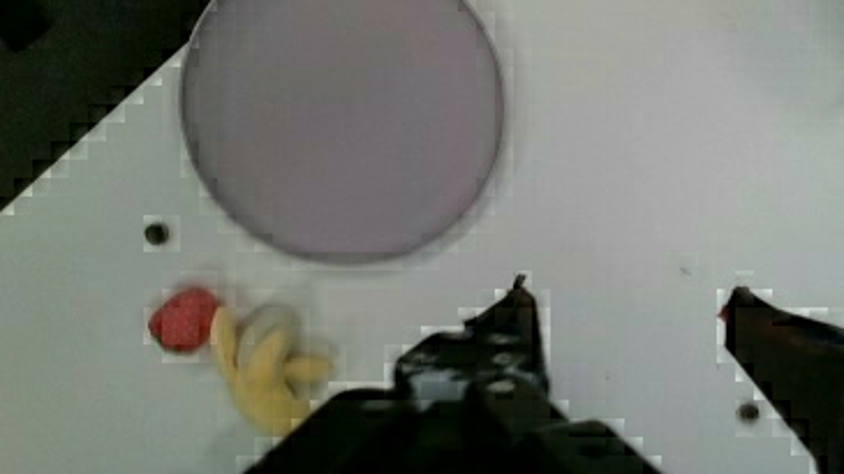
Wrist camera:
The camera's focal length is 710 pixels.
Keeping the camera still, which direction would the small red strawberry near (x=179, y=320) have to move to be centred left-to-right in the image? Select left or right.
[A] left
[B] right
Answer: B
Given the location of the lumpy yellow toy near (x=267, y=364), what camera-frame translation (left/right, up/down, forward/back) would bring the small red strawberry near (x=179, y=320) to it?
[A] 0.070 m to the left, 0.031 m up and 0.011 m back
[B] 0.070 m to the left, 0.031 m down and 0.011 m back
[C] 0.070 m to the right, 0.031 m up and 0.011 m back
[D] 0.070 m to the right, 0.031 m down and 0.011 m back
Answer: D
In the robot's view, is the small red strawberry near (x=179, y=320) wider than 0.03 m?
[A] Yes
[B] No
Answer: A
